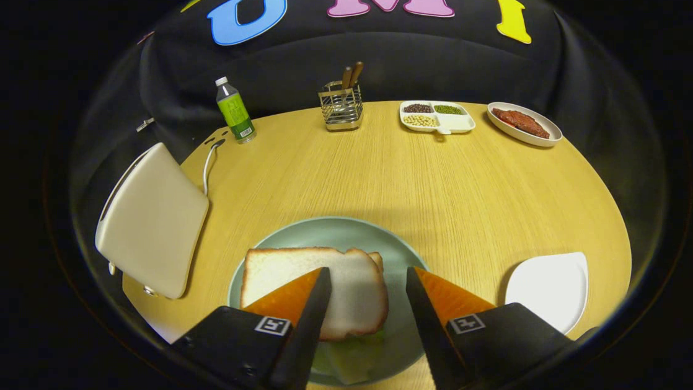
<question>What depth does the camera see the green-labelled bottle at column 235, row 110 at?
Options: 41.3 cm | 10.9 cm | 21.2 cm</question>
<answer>41.3 cm</answer>
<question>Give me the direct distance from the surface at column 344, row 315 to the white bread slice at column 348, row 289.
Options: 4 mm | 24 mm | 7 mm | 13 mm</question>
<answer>24 mm</answer>
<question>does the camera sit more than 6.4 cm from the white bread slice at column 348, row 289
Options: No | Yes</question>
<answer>Yes</answer>
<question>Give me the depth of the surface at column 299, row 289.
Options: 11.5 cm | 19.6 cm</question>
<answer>11.5 cm</answer>
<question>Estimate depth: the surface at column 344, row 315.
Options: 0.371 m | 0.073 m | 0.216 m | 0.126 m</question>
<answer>0.126 m</answer>
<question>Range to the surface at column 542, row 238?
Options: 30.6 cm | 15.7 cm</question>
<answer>15.7 cm</answer>
